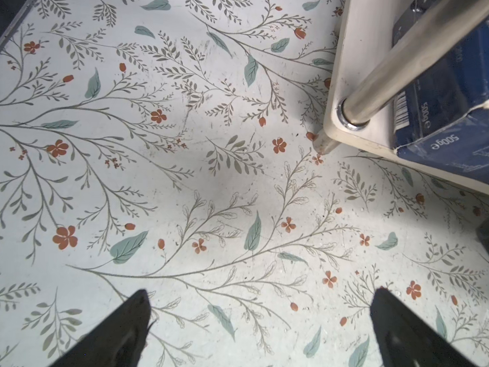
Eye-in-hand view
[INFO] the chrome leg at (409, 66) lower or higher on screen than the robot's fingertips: higher
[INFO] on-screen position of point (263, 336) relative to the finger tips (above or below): below
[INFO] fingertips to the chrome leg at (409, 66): 14.0 centimetres
